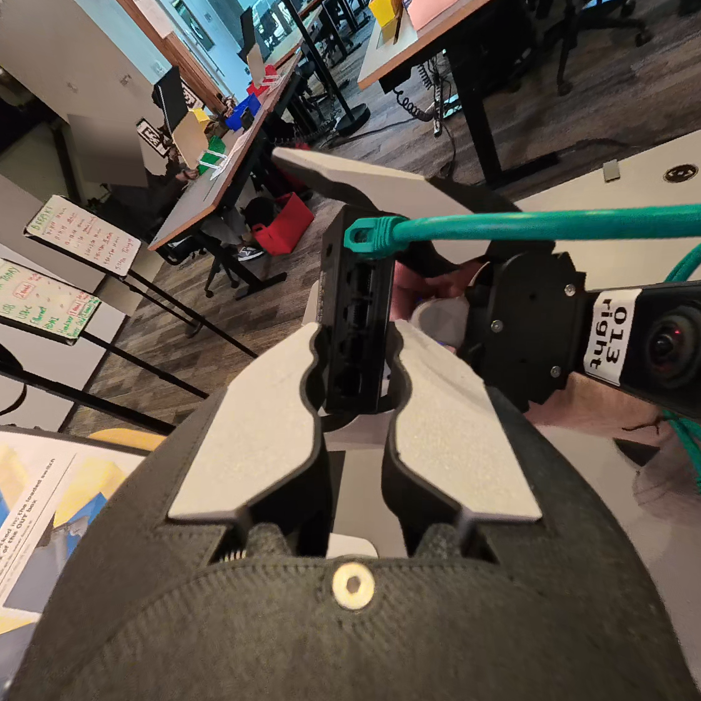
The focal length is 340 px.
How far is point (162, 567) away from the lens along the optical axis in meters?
0.06

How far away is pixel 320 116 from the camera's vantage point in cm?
392.5

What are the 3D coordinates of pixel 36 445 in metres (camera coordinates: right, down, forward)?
(-0.328, 0.099, 0.357)

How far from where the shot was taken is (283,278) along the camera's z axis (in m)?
2.59

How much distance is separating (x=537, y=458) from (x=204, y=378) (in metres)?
2.71

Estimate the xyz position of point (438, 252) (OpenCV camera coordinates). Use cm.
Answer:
(3.9, -4.3, 14.6)

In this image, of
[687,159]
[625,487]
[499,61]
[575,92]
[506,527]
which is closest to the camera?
[506,527]

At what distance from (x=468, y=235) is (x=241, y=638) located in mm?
95

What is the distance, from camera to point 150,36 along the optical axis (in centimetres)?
335.2

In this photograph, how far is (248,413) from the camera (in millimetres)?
84

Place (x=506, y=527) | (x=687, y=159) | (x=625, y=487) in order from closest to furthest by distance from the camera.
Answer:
(x=506, y=527) → (x=625, y=487) → (x=687, y=159)

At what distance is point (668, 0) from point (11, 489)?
3193 millimetres

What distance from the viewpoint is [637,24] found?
1.67 m

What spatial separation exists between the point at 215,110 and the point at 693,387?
4.85 metres

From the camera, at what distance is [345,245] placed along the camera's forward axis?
12.5 cm

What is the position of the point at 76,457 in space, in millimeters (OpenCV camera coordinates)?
(-283, 110, 351)

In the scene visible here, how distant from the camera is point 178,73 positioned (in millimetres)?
2052

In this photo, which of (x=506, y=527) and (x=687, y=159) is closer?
(x=506, y=527)

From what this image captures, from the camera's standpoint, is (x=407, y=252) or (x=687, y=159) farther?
(x=687, y=159)

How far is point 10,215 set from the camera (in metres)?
4.93

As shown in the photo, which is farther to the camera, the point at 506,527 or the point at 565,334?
the point at 565,334

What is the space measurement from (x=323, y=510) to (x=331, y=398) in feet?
1.38

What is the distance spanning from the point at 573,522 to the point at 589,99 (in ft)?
8.08
